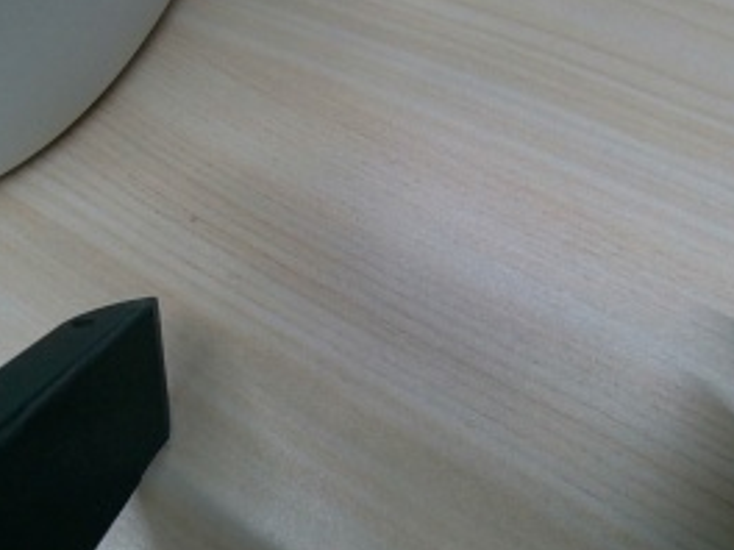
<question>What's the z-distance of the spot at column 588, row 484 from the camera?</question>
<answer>11 cm from the camera.</answer>
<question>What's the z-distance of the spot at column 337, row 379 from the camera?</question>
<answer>13 cm from the camera.</answer>
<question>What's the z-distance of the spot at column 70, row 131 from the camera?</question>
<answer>16 cm from the camera.</answer>
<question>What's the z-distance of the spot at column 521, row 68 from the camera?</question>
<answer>15 cm from the camera.</answer>
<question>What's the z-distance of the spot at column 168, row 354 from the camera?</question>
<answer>13 cm from the camera.</answer>
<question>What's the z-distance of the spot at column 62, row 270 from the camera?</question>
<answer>14 cm from the camera.</answer>
